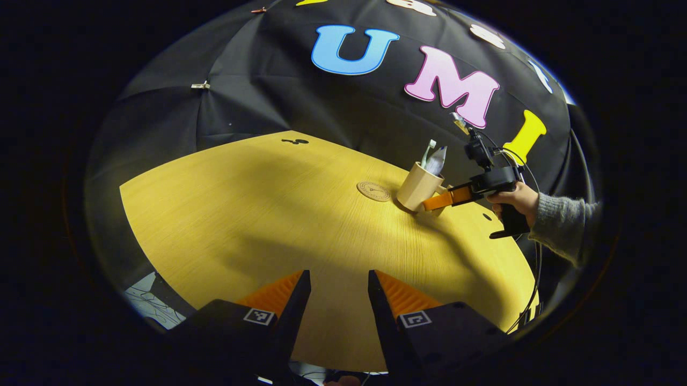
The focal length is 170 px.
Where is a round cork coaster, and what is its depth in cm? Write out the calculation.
Pixel: (374, 191)
Edge pixels: (356, 185), (391, 197)
Size in the image = sqrt((391 - 356)^2 + (197 - 185)^2) = 37 px
True size: about 9.5 cm
Distance = focal length * true size / size in the image = 170 * 9.5 / 37 = 43.6 cm
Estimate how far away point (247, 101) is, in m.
0.566
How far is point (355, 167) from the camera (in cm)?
54.0
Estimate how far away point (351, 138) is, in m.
0.682
